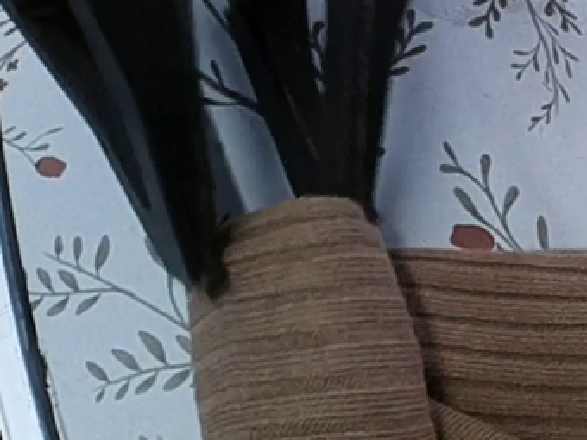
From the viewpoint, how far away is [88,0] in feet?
0.219

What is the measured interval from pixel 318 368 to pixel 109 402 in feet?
0.185

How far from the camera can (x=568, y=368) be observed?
0.110m

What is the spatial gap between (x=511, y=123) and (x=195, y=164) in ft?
0.303

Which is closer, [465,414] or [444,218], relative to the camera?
[465,414]

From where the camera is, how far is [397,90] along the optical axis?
0.146 m

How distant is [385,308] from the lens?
0.094m

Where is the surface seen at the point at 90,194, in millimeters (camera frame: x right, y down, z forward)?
(-49, -6, 136)

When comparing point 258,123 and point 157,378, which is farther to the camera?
point 258,123

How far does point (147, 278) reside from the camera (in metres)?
0.128

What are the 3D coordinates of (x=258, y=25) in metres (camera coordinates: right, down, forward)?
(-0.008, -0.044, 0.128)

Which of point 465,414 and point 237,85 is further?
point 237,85

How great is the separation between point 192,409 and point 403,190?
68 mm

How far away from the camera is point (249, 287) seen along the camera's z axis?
93 millimetres

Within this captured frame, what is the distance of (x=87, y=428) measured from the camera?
11.6 centimetres

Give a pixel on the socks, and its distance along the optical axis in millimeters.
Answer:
(508,366), 112 millimeters

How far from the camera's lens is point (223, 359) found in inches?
3.60

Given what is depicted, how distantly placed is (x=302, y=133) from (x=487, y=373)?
0.204 ft
